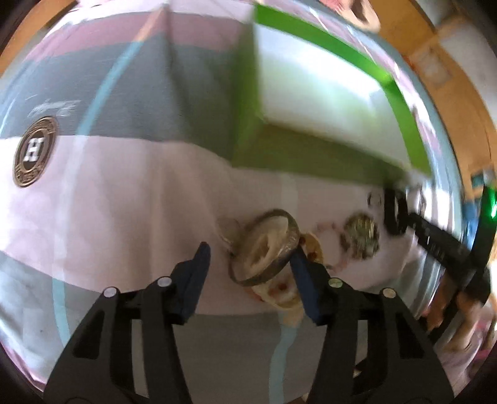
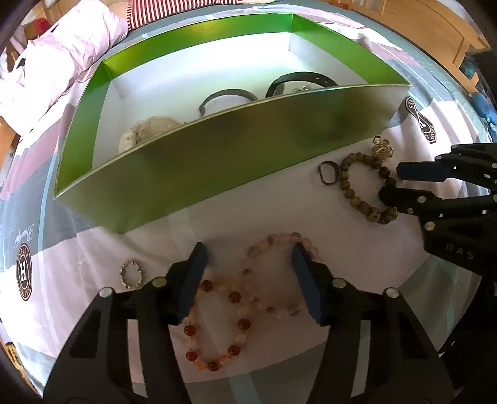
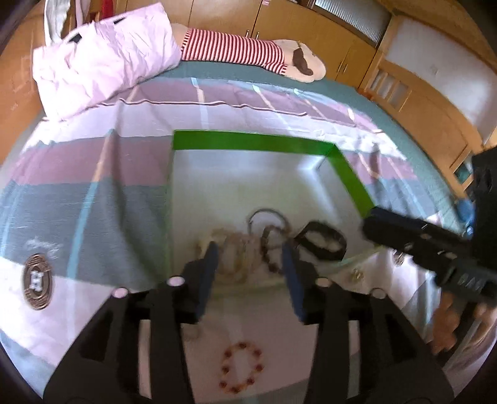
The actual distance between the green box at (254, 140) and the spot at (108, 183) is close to 0.229 m.
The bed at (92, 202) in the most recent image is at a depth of 0.209 m.
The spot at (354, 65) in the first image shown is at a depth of 0.231 m.
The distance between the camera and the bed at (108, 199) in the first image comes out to 0.130 m.
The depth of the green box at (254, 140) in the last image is 0.275 m.
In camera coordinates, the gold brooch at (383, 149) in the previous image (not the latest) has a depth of 0.143 m.
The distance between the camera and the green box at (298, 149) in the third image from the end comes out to 0.150 m.
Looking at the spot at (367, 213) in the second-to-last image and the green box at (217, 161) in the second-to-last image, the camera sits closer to the green box at (217, 161) in the second-to-last image.
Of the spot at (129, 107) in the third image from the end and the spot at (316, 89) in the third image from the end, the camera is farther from the spot at (316, 89) in the third image from the end.
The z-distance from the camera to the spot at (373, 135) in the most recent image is 0.625 m.
